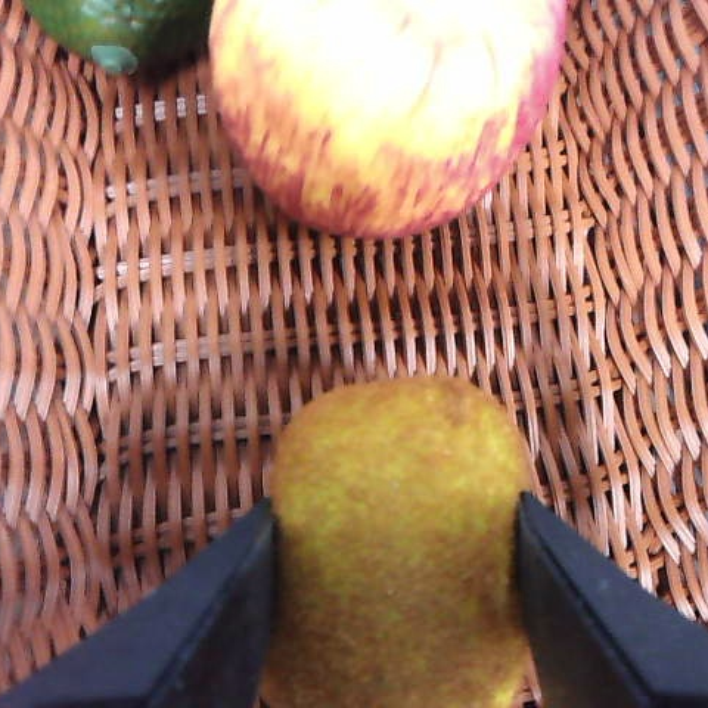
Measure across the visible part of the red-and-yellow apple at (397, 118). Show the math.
True size ≈ 6.3 cm
Edges: (223, 118), (540, 118)
Apparent size = 540 − 223 = 317 px
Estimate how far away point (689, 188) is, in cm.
15.8
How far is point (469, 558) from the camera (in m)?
0.110
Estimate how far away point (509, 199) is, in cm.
18.3
